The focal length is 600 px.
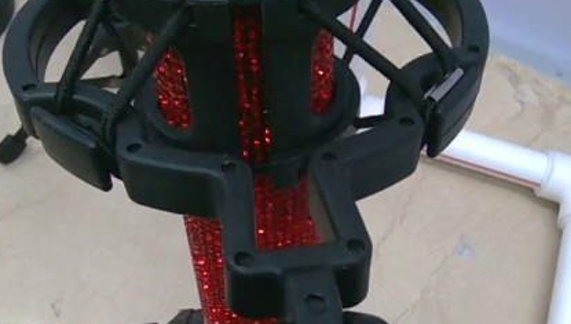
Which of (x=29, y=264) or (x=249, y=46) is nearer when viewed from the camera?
(x=249, y=46)

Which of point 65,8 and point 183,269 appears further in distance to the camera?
point 183,269

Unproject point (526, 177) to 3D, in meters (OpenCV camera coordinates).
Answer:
(0.166, 0.011, 0.415)

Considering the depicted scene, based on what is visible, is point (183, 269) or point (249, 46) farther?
point (183, 269)

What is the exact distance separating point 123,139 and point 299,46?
4.0 cm

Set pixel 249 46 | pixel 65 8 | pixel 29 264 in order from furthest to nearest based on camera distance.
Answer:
pixel 29 264 → pixel 65 8 → pixel 249 46

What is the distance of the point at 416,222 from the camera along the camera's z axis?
0.415 metres

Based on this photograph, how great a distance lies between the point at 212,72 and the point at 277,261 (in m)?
0.043

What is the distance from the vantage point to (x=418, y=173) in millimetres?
438

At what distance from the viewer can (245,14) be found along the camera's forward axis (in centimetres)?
11.4

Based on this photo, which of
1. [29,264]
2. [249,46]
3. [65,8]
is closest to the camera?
[249,46]

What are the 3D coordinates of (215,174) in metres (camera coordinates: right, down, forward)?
(-0.014, 0.003, 0.115)

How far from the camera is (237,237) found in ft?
0.334

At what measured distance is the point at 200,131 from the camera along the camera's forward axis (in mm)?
127

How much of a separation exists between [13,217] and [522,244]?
0.349 metres

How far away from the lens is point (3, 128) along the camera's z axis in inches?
17.16

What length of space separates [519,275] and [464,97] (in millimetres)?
293

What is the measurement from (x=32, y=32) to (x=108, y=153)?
0.111 ft

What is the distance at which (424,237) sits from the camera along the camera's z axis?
0.409 metres

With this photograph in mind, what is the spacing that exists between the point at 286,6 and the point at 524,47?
454 mm

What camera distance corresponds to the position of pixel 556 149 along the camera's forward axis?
1.498 feet

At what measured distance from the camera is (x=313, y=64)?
127 mm

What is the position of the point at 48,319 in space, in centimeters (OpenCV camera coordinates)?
(-14.9, 9.8, 36.4)
